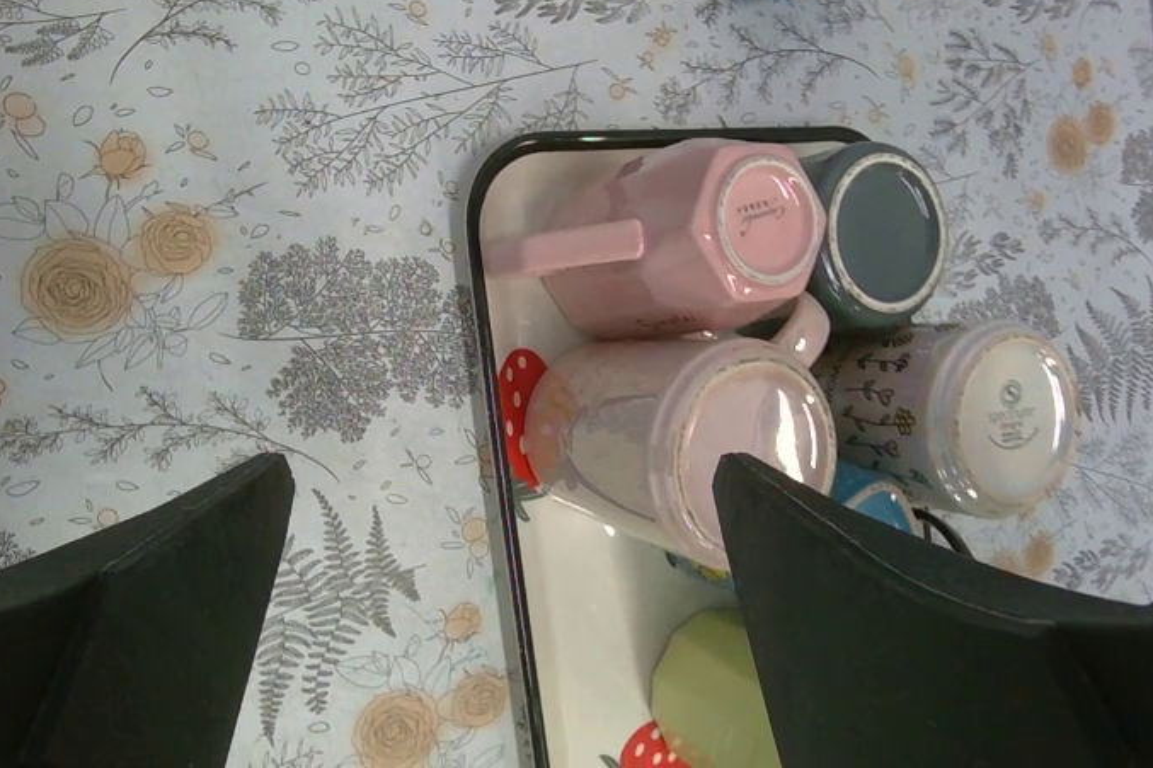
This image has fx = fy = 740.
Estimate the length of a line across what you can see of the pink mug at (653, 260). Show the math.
Physical size ≈ 12.4 cm
Endpoints: (561, 309), (807, 181)
Size in pixels = sqrt((807 - 561)^2 + (309 - 181)^2) = 277 px
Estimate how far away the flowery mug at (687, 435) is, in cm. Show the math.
Physical size ≈ 8.5 cm
Endpoints: (666, 340), (718, 568)
Size in pixels = sqrt((718 - 666)^2 + (568 - 340)^2) = 234 px
Depth = focal length * physical size / size in pixels = 740 * 8.5 / 234 = 26.9 cm
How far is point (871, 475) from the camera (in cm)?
30.7
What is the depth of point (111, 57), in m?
0.292
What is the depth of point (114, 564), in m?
0.086
